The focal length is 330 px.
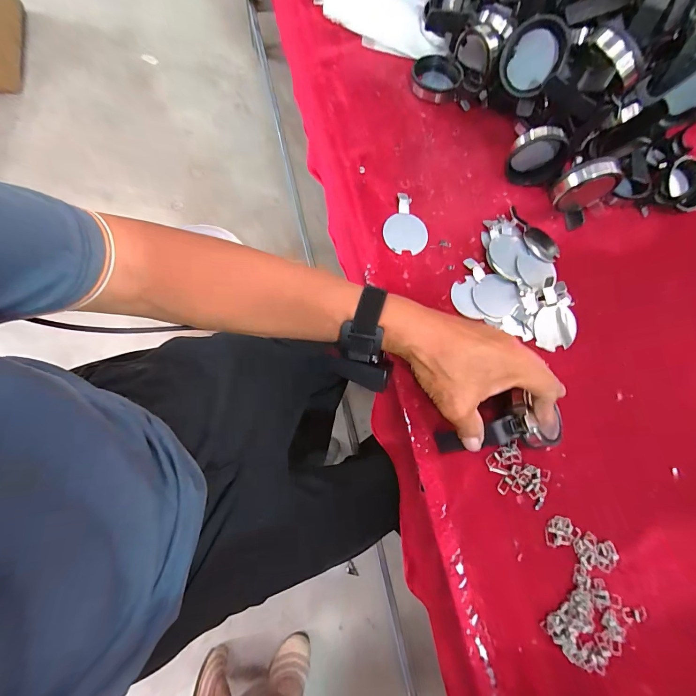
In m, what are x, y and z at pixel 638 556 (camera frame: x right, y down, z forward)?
(0.297, 0.213, 0.334)

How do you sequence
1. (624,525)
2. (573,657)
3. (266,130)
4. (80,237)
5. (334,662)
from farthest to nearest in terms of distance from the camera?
(266,130), (334,662), (624,525), (573,657), (80,237)

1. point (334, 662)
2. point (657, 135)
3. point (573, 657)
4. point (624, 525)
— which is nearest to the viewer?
point (573, 657)

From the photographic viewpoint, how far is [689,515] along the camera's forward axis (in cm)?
35.0

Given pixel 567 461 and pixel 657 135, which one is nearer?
pixel 567 461

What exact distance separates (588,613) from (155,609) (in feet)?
1.37

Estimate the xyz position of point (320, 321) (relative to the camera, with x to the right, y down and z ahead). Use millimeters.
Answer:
(-23, -22, 276)

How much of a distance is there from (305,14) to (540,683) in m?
0.83

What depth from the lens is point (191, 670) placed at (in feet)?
2.58

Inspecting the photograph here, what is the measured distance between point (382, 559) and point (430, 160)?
924 mm

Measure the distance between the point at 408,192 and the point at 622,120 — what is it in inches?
11.06

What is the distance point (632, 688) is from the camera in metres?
0.30

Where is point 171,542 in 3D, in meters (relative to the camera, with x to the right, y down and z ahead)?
(-0.183, 0.202, 0.339)

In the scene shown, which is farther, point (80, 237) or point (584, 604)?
point (584, 604)

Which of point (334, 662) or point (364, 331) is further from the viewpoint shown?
point (334, 662)

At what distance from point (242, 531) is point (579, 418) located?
428 mm

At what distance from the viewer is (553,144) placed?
15.22 inches

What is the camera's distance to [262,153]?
4.111ft

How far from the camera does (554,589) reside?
31.4 cm

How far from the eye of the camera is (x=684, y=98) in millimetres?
396

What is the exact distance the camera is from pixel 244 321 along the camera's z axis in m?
0.28

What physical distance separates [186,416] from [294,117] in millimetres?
1173

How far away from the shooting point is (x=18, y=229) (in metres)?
0.20
